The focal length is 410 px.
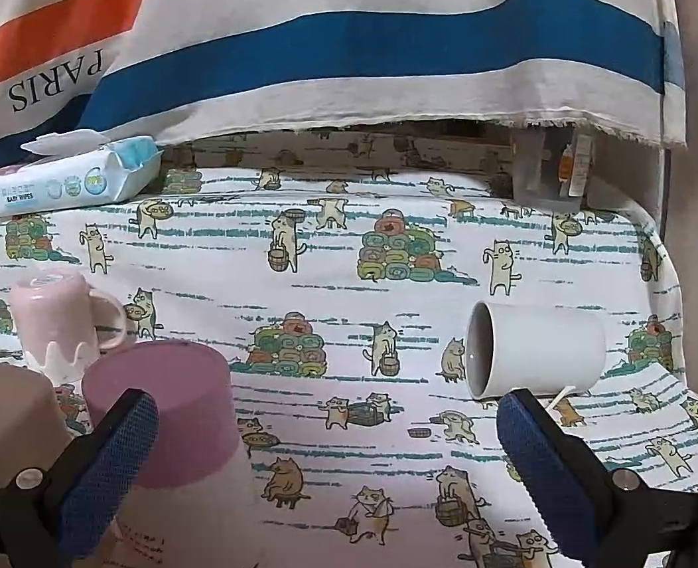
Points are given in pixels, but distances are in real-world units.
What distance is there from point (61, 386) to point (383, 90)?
40.6 centimetres

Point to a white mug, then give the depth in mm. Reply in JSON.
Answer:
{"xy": [541, 353], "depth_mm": 291}

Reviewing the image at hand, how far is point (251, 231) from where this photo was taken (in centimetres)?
34.7

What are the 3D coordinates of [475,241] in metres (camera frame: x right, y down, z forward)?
(0.114, -0.038, 0.353)

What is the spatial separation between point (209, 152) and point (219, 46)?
15.1 centimetres

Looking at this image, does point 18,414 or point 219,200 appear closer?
point 18,414

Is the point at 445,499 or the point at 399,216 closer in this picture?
the point at 445,499

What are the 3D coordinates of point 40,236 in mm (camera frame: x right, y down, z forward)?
(-326, -49, 339)

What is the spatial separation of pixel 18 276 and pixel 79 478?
0.429 metres

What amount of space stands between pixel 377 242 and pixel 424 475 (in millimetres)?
197

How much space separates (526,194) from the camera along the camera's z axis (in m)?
0.358

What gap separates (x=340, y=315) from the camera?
1.204 feet

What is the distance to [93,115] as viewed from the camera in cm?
37.4

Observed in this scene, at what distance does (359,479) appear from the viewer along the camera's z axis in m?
0.234

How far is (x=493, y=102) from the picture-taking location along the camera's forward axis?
1.101 ft

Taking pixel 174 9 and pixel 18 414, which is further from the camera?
pixel 174 9

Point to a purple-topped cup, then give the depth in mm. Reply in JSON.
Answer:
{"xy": [182, 442], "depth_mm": 131}

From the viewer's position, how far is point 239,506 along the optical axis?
0.155 m

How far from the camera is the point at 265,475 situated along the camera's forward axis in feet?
0.767
